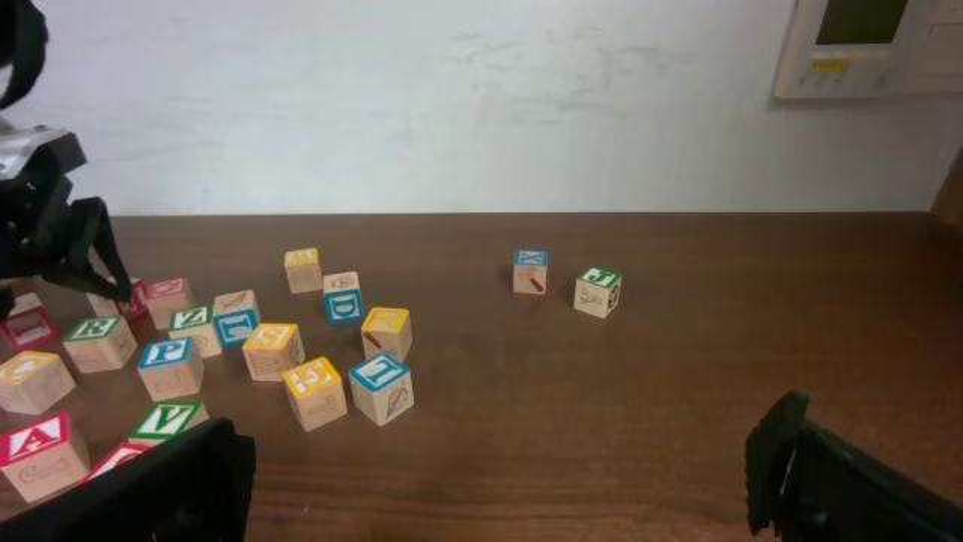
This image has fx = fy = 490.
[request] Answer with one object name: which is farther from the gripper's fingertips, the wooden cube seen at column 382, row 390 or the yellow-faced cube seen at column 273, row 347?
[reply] the yellow-faced cube
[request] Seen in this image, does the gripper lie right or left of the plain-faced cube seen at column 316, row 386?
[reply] right
